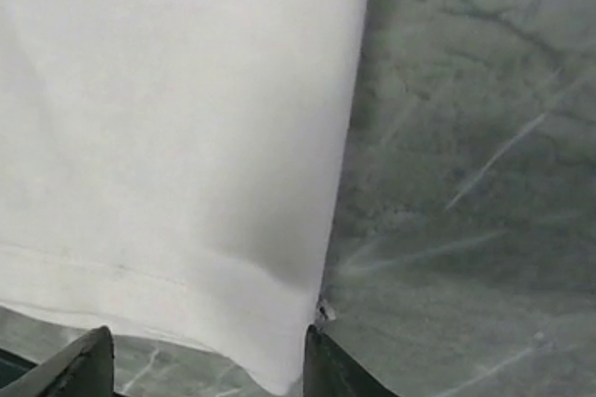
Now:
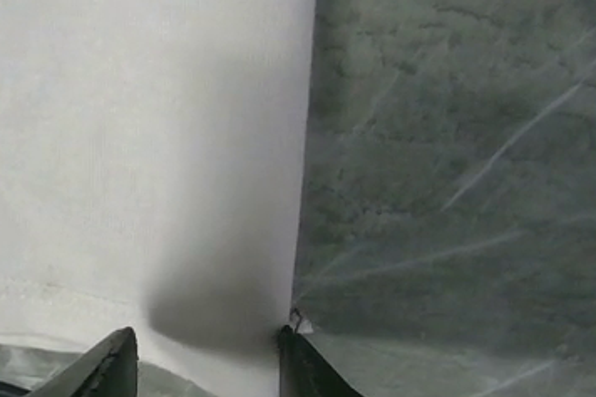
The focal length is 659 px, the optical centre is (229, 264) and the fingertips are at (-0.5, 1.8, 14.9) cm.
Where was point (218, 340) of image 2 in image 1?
[257, 323]
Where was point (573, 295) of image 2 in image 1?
[546, 287]
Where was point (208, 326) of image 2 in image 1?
[250, 310]
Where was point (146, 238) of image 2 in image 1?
[209, 227]
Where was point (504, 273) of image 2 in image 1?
[492, 266]
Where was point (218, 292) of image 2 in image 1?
[261, 278]
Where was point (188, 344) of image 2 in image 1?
[231, 326]
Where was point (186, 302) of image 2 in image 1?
[234, 286]
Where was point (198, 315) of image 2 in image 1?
[242, 299]
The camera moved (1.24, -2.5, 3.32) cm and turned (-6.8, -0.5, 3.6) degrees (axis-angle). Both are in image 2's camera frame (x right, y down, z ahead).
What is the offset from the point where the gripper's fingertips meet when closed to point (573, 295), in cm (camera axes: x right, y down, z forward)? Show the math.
In image 1: (546, 287)
Lens distortion: small
Corrected for the turn = (546, 287) rotated by (6.8, 0.5, -3.6) degrees = (553, 188)
Parallax in y = 188 − 295 = -107 px
Pixels from centre = 188 − 264 = -76 px
Depth = (focal length × move down − pixels from centre × move ahead) / parallax = (659 × (-2.5) − (-76) × 3.32) / (-107) = (-1647.5 − (-252.32)) / (-107) = -1395.18 / (-107) = 13.0 cm
Right of the camera = (x − centre x) × depth / focal length = (573 − 229) × 13.0 / 659 = 6.8 cm
Down from the camera = (y − centre y) × depth / focal length = (295 − 264) × 13.0 / 659 = 0.6 cm
From the fingertips = (right, down, depth) − fingertips = (6.8, 0.6, 13.0) − (-0.5, 1.8, 14.9) = (7.3, -1.2, -1.9) cm
Between the fingers? no
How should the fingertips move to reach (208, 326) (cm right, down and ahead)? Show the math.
In image 1: (250, 310)
Lens distortion: small
Corrected for the turn = (250, 310) rotated by (6.8, 0.5, -3.6) degrees = (256, 230)
Parallax in y = 230 − 326 = -96 px
Pixels from centre = 230 − 264 = -34 px
Depth = (focal length × move down − pixels from centre × move ahead) / parallax = (659 × (-2.5) − (-34) × 3.32) / (-96) = (-1647.5 − (-112.88)) / (-96) = -1534.62 / (-96) = 16.0 cm
Right of the camera = (x − centre x) × depth / focal length = (208 − 229) × 16.0 / 659 = -0.5 cm
Down from the camera = (y − centre y) × depth / focal length = (326 − 264) × 16.0 / 659 = 1.5 cm
From the fingertips = (right, down, depth) − fingertips = (-0.5, 1.5, 16.0) − (-0.5, 1.8, 14.9) = (0.0, -0.3, 1.1) cm
Between the fingers? maybe
